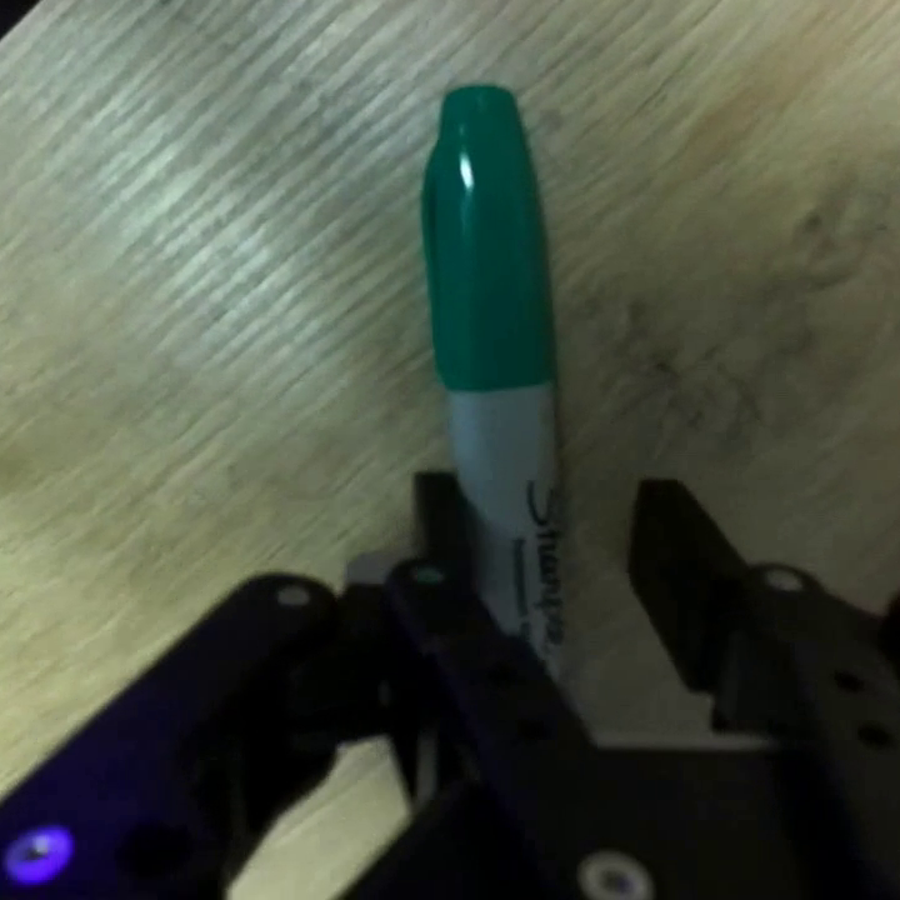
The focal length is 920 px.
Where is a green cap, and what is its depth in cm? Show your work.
Location: (483, 198)
Endpoints: (469, 86), (498, 389)
Span in pixels = √((498 - 469)² + (389 - 86)²) = 304 px
Physical span ≈ 5.4 cm
Distance from the camera = focal length × physical span / span in pixels = 920 × 5.4 / 304 = 16.3 cm
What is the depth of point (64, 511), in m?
0.191
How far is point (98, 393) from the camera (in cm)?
18.6
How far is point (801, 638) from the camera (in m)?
0.106
